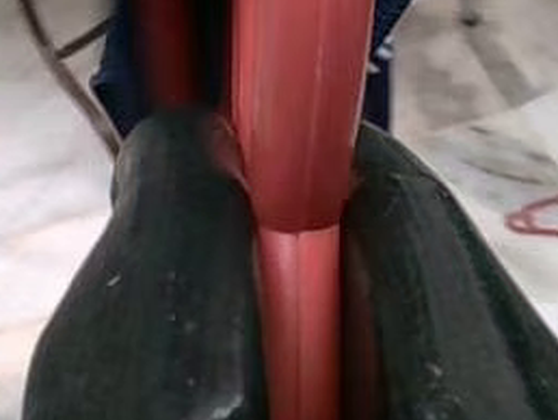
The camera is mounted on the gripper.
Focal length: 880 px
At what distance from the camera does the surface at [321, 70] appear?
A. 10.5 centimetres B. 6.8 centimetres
B
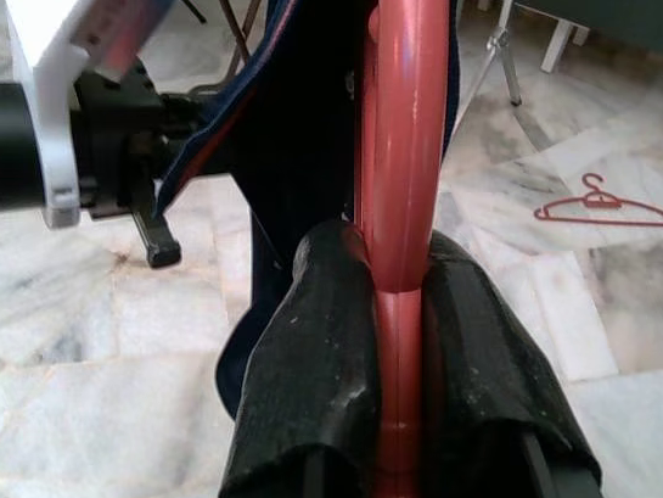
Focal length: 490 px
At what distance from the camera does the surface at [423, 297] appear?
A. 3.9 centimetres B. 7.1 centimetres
B
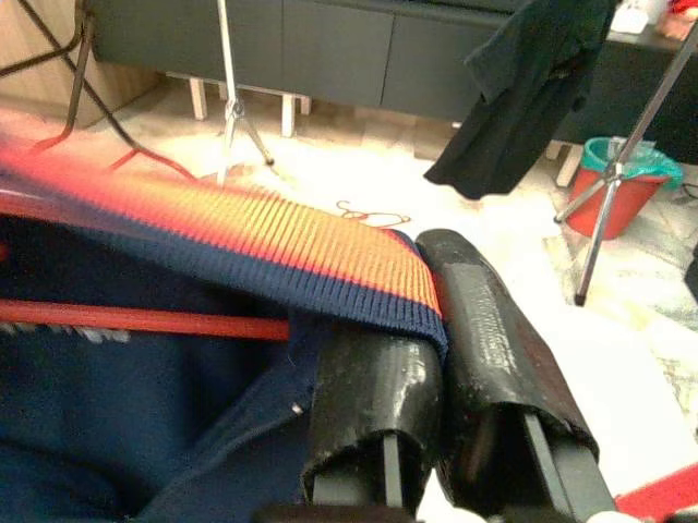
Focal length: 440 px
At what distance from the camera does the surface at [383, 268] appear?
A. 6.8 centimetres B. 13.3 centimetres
A
